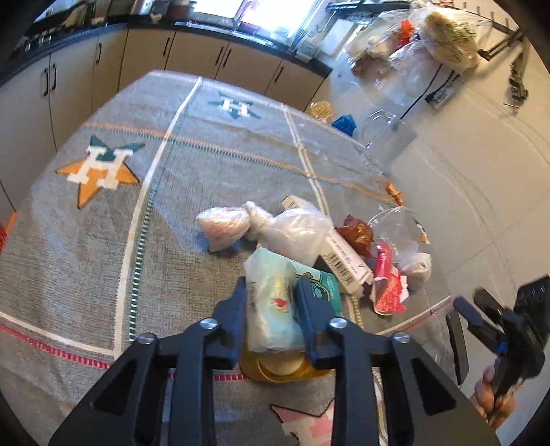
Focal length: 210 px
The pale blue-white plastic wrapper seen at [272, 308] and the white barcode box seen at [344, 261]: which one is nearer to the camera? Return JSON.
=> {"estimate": "pale blue-white plastic wrapper"}
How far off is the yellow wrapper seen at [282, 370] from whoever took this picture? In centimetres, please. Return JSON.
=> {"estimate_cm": 10.3}
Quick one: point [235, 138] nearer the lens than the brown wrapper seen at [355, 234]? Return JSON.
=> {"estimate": false}
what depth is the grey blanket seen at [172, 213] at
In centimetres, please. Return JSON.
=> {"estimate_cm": 17.0}
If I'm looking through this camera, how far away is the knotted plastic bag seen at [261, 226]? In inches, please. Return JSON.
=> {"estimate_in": 6.6}
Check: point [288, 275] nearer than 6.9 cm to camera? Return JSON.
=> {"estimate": false}
